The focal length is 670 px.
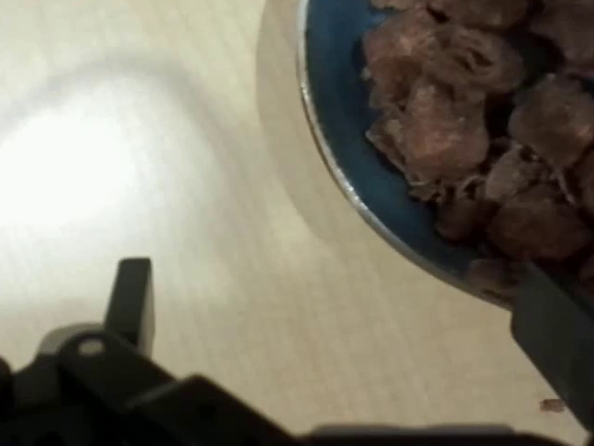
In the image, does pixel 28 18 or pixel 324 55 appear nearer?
pixel 324 55

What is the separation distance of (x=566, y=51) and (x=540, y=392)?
12.3 centimetres

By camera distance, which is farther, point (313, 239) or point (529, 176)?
point (313, 239)

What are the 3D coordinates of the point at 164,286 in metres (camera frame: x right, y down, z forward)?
(-0.056, 0.027, 0.280)

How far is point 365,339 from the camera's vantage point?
0.271 meters

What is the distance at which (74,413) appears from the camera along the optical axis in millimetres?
109

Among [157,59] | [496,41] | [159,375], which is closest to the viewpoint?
[159,375]

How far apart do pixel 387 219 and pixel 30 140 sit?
6.16 inches

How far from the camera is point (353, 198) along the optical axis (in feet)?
0.751

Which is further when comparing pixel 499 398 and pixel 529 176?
pixel 499 398

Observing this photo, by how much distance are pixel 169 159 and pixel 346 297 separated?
0.091 m

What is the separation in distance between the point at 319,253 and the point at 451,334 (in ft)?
0.190

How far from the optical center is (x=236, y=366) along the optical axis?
281mm

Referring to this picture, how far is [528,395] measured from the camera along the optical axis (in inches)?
10.43

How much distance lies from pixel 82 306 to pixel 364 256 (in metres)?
0.124

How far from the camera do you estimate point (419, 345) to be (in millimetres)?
268

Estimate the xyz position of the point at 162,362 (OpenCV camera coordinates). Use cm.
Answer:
(-5.8, 6.0, 28.6)

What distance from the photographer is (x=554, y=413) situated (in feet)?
0.868

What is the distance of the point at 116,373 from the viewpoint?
0.105 m

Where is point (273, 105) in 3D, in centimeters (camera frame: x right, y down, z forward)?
(-1.0, -4.6, 26.2)

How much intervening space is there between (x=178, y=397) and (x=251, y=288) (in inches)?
7.15

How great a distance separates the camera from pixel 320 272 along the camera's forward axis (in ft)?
0.884

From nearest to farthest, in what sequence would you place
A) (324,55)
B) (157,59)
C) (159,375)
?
(159,375)
(324,55)
(157,59)
